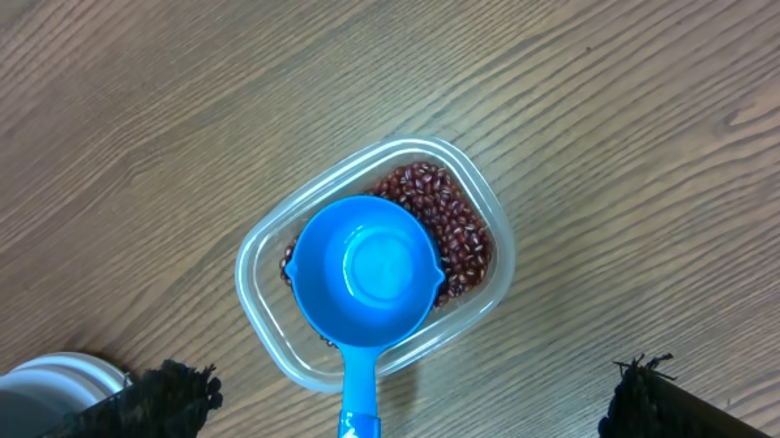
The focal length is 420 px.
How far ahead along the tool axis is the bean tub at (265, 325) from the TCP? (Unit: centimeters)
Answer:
Still 13.5 cm.
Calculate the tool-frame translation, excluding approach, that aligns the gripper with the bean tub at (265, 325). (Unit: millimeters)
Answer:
The sideways and vertical offset from the gripper's axis to the bean tub at (265, 325) is 90 mm left and 85 mm down.
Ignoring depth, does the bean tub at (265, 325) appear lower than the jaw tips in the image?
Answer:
No.
